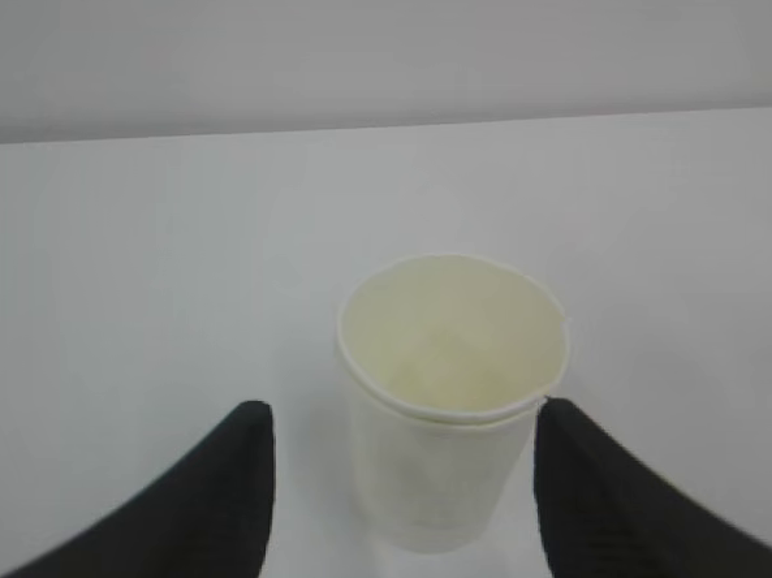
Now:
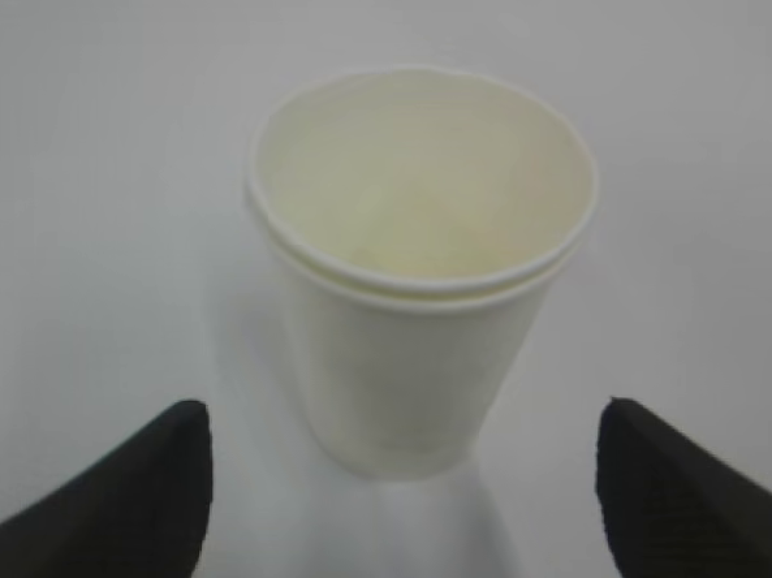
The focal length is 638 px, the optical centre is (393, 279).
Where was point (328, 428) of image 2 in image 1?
[374, 508]
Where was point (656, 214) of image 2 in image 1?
[644, 340]
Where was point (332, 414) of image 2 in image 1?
[378, 497]
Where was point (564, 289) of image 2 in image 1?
hidden
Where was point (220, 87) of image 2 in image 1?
[292, 218]
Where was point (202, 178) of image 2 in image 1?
[278, 297]
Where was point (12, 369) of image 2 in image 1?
[139, 448]
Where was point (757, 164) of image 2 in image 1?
[734, 299]
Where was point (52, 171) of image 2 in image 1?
[164, 287]
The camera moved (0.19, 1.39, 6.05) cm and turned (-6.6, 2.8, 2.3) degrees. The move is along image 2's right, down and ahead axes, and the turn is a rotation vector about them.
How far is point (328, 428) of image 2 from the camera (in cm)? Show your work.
Match in image 1: (374, 508)
Lens distortion: small
Without the rotation = (374, 508) rotated by (6.6, -2.8, -2.3) degrees = (351, 430)
Shift in x = 351 − 328 = 23 px
Pixels from centre = 351 − 393 = -42 px
Depth = (focal length × move right − pixels from centre × move ahead) ÷ shift = (638 × 0.19 − (-42) × 6.05) ÷ 23 = (121.22 − (-254.1)) ÷ 23 = 375.32 ÷ 23 = 16.3 cm
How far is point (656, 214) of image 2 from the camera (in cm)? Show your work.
Match in image 1: (644, 340)
Lens distortion: small
Without the rotation = (644, 340) rotated by (6.6, -2.8, -2.3) degrees = (609, 257)
Shift in x = 609 − 656 = -47 px
Pixels from centre = 609 − 393 = 216 px
Depth = (focal length × move right − pixels from centre × move ahead) ÷ shift = (638 × 0.19 − 216 × 6.05) ÷ (-47) = (121.22 − 1306.8) ÷ (-47) = -1185.58 ÷ (-47) = 25.2 cm
